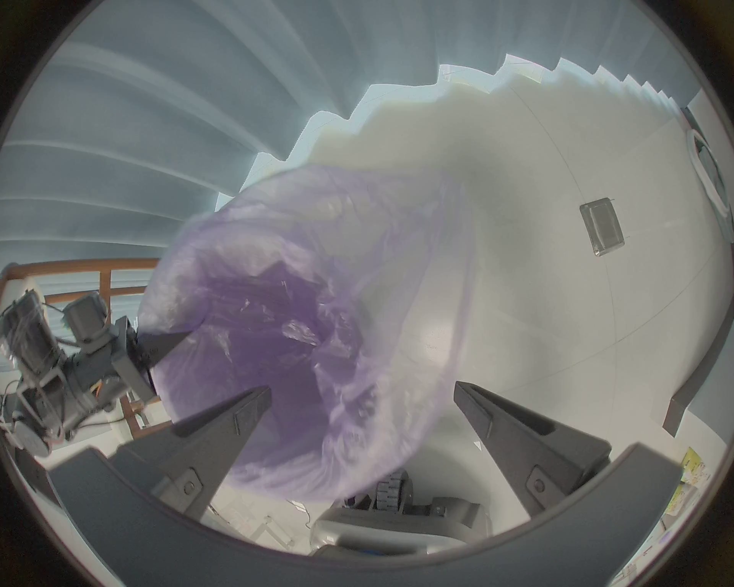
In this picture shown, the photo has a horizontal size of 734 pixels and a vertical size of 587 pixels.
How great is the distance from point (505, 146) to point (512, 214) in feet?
0.516

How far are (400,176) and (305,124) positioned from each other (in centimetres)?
31.4

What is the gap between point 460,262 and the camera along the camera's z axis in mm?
363

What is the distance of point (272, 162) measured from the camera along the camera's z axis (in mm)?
520

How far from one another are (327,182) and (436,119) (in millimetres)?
302

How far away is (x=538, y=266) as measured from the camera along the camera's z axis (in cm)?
30.7

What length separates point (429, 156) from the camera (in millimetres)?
373

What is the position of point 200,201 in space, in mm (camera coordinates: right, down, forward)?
(-562, -310, 509)

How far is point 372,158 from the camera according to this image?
415 millimetres

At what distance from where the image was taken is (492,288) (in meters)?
0.346

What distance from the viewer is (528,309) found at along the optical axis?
318 millimetres

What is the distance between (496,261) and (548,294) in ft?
0.405

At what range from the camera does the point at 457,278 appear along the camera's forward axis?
36.6 centimetres

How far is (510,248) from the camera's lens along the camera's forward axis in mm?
330

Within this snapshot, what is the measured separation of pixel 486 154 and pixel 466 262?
0.791 feet

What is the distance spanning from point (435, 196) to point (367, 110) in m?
0.305

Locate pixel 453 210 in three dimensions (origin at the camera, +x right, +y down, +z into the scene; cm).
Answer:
(17.7, -17.0, 37.0)

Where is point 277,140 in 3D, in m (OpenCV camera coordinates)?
(-0.229, -0.391, 0.405)
